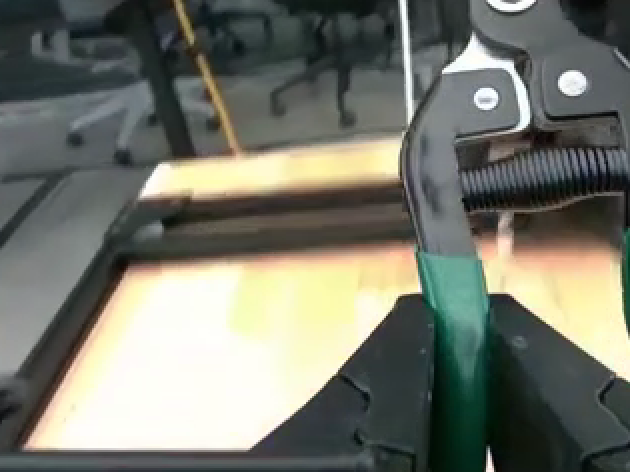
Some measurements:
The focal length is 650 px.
### Guess how far the point at <221, 381> is from the lens.
A. 20.6 cm
B. 43.5 cm
C. 29.9 cm
D. 14.2 cm
B

### Out of the point at <123, 147> and the point at <313, 347>, which is closer in?
A. the point at <313, 347>
B. the point at <123, 147>
A

### Please tell me the depth of the point at <157, 131> as seen from the camera.
A. 296.1 cm
B. 120.2 cm
C. 188.7 cm
A

